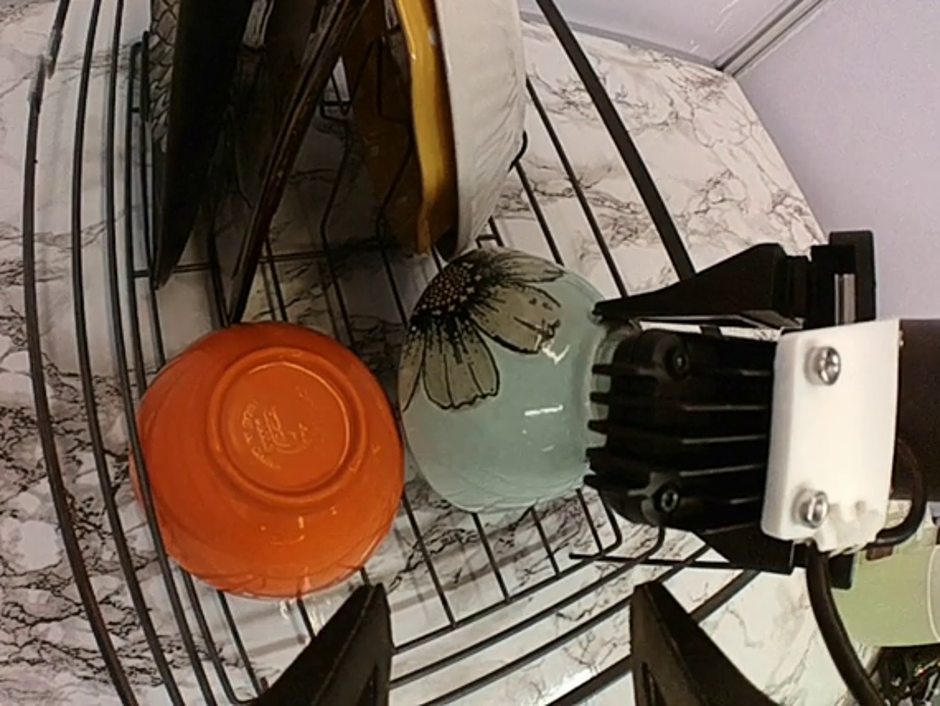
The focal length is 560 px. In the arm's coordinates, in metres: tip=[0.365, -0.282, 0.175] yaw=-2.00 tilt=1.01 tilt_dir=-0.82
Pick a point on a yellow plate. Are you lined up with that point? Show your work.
Yellow plate: at (416, 112)
Where the gripper would land if it went straight down: (323, 591)
Offset right in the picture ≈ -0.017 m (measured parallel to the ground, though from here the point appears right of the landing spot)
Offset up in the picture ≈ 0.145 m
Picture right, in the arm's axes = (cos(yaw), sin(yaw)) = (cos(-2.00), sin(-2.00)) = (-0.416, -0.909)
Picture up, in the arm's axes = (-sin(yaw), cos(yaw)) = (0.909, -0.416)
Move = offset right · picture right + offset up · picture up = -0.017 · (-0.416, -0.909) + 0.145 · (0.909, -0.416) = (0.139, -0.045) m
Target = tip + move = (0.365, -0.282) + (0.139, -0.045) = (0.504, -0.327) m
Length of the move = √(0.139² + (-0.045)²) = 0.146 m
Lined up (within 0.02 m)? 0.146 ≥ 0.02, so no
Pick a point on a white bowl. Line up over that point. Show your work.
White bowl: at (475, 63)
Where the gripper would land if it went straight down: (323, 591)
Offset right in the picture ≈ -0.003 m
Offset up in the picture ≈ 0.161 m
Picture right, in the arm's axes = (cos(yaw), sin(yaw)) = (cos(-2.00), sin(-2.00)) = (-0.416, -0.909)
Picture up, in the arm's axes = (-sin(yaw), cos(yaw)) = (0.909, -0.416)
Move = offset right · picture right + offset up · picture up = -0.003 · (-0.416, -0.909) + 0.161 · (0.909, -0.416) = (0.148, -0.064) m
Target = tip + move = (0.365, -0.282) + (0.148, -0.064) = (0.513, -0.346) m
Length of the move = √(0.148² + (-0.064)²) = 0.161 m
Lined up before moving (within 0.02 m)? 0.161 ≥ 0.02, so no
